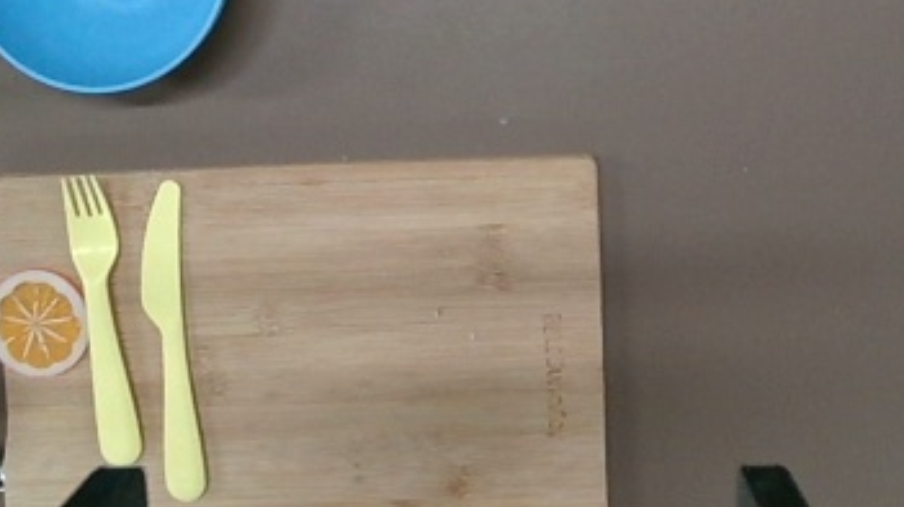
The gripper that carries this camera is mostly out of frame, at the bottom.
Counting only the direction the gripper points, the wooden cutting board at (392, 320) is ahead of the jaw tips by 36.5 centimetres.
The gripper's remaining advance to be level with the orange slice at (32, 312) is 36.2 centimetres.
In the left-right direction, the yellow toy knife at (158, 274) is displaced from the claw by 17.7 centimetres to the left.
From the look of it, the yellow toy knife at (158, 274) is 53.2 centimetres from the camera.
